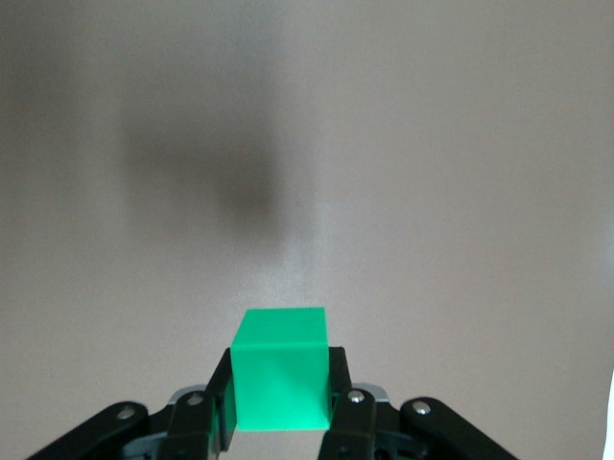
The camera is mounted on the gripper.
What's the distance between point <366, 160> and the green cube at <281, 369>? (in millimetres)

That's roughly 208 millimetres.

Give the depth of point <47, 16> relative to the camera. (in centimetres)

It's roughly 25.8 centimetres from the lens.

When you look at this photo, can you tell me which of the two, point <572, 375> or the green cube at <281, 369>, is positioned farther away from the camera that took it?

Point <572, 375>, I'd say.

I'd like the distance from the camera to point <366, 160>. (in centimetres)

Its depth is about 30.0 centimetres.

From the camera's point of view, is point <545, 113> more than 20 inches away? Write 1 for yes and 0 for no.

0

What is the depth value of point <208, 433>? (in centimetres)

9.6 centimetres, roughly.

